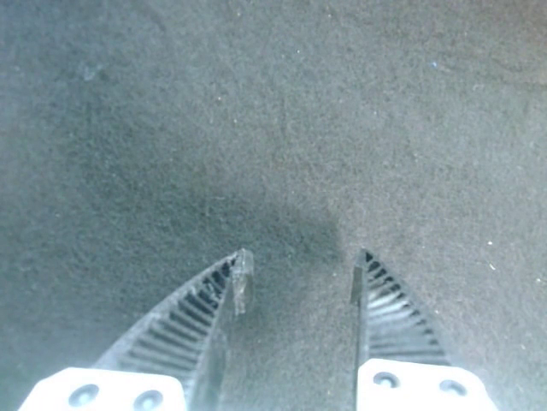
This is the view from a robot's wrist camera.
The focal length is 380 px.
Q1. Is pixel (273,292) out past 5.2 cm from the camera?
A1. yes

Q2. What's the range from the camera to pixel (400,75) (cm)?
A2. Roughly 14.5 cm.

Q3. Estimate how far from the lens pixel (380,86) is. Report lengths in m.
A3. It's about 0.144 m away.

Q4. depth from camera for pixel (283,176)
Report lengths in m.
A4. I'd estimate 0.136 m.

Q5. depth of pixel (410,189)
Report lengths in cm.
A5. Close to 14.0 cm.

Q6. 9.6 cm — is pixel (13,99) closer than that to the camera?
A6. no

